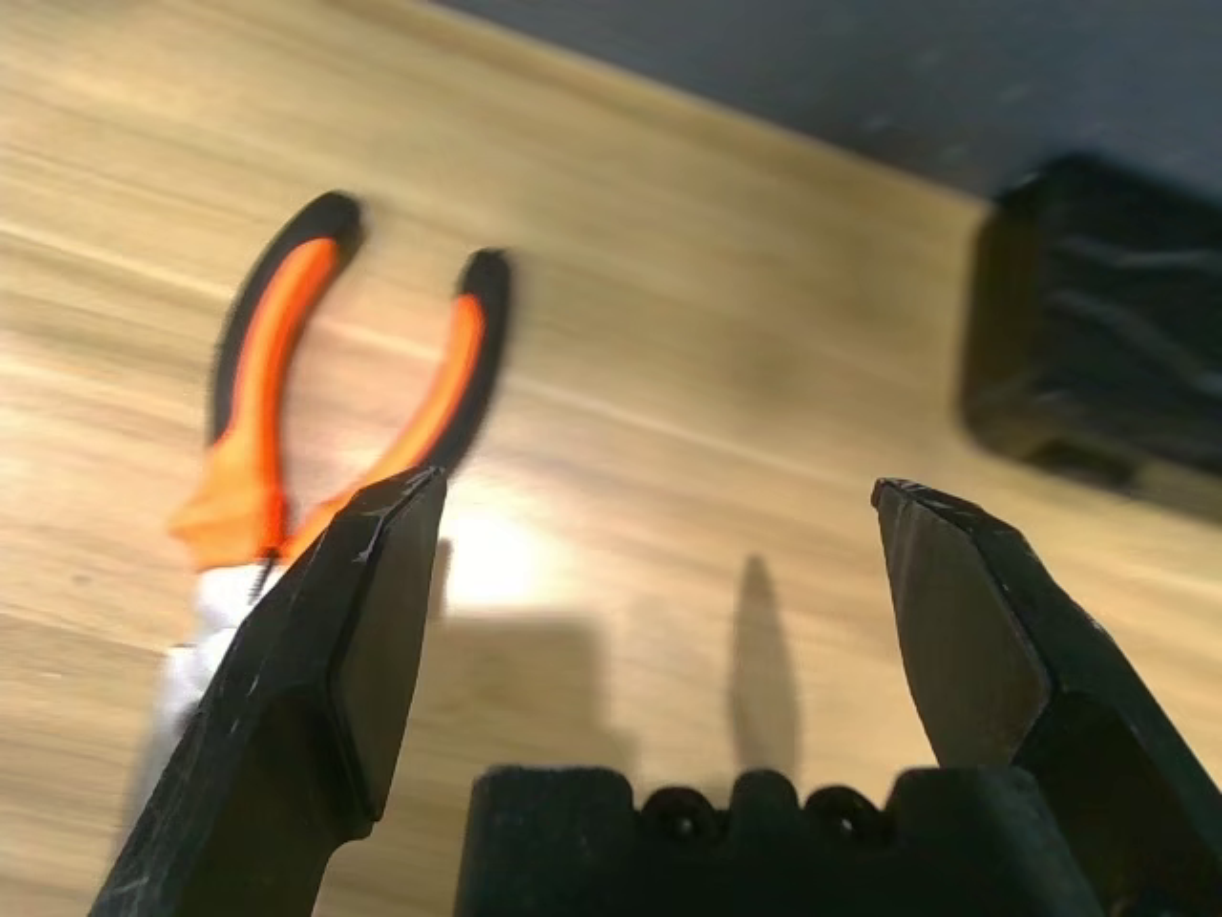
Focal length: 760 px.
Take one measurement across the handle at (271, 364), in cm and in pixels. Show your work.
Physical size ≈ 9.1 cm
Endpoints: (218, 565), (317, 196)
Size in the image = √((317 - 218)² + (565 - 196)²) = 382 px
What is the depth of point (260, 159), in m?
0.19
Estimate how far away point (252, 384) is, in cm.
17.0
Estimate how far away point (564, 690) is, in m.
0.17
